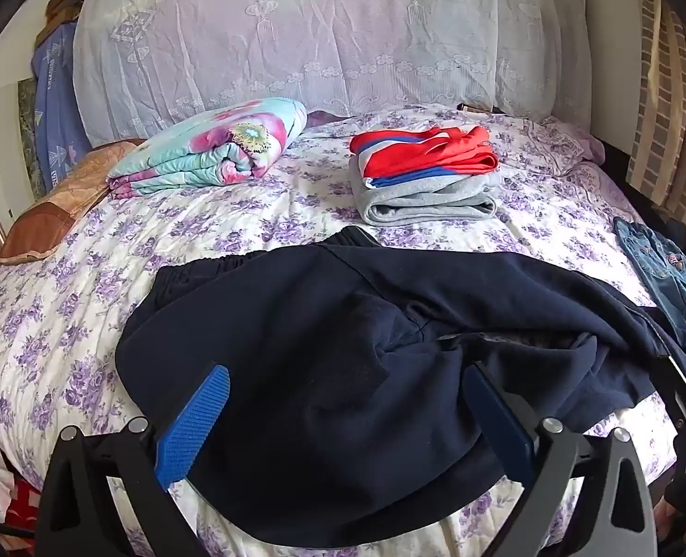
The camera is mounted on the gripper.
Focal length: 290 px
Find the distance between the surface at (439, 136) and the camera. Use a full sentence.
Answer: Measured from the camera, the surface at (439, 136) is 0.411 m away.
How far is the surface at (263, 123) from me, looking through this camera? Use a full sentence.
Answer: From the lens, the surface at (263, 123) is about 0.539 m away.
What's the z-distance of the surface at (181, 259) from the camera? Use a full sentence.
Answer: From the look of it, the surface at (181, 259) is 0.324 m from the camera.
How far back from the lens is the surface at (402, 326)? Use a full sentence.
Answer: In this image, the depth of the surface at (402, 326) is roughly 0.197 m.
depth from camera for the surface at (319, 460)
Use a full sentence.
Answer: The camera is separated from the surface at (319, 460) by 0.127 m.
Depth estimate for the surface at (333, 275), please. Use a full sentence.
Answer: Looking through the camera, the surface at (333, 275) is about 0.228 m away.
